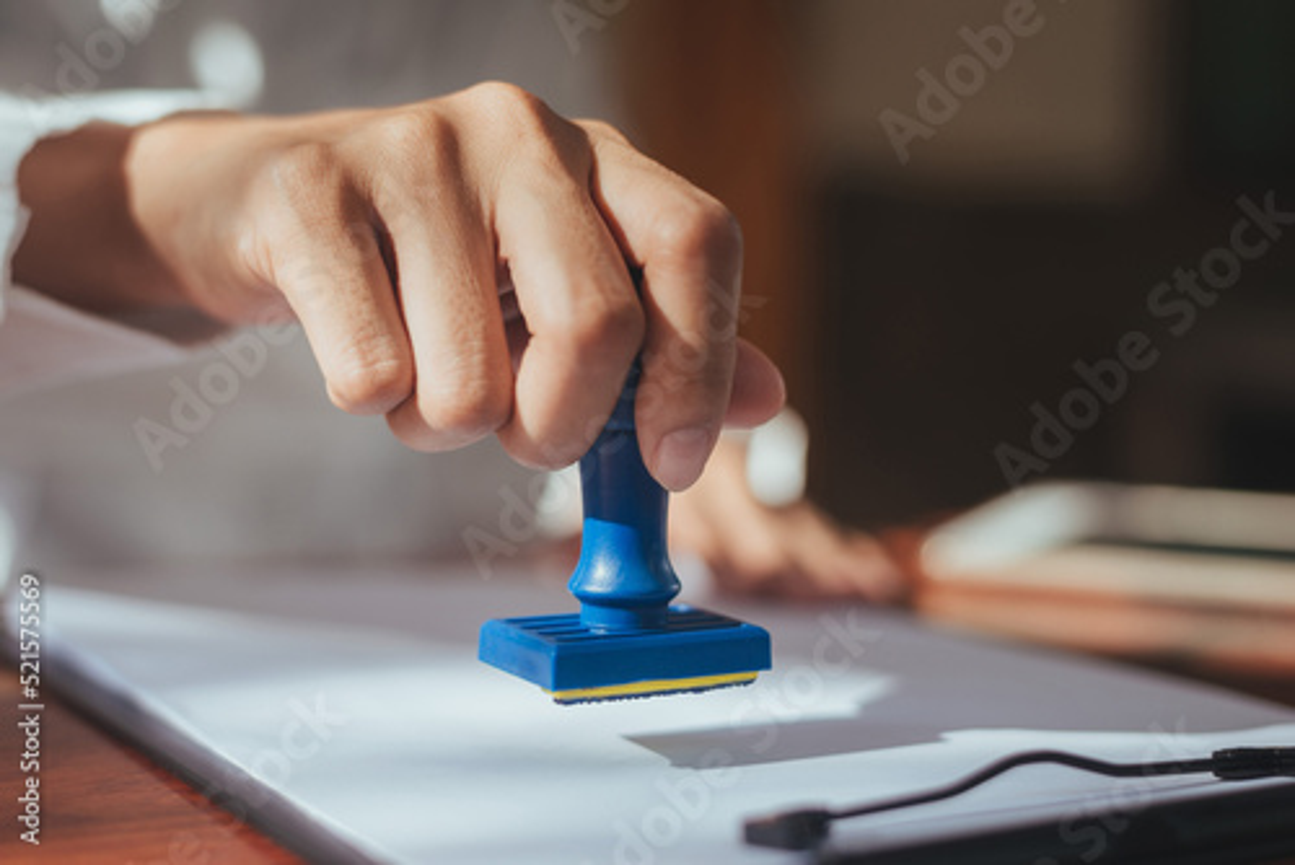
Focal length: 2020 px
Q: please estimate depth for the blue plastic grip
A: 44.1 centimetres
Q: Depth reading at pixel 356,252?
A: 44.8 centimetres
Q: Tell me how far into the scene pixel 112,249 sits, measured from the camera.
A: 57.7 centimetres
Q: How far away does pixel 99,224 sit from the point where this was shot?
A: 57.6 centimetres
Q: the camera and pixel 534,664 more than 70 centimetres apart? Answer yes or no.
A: no
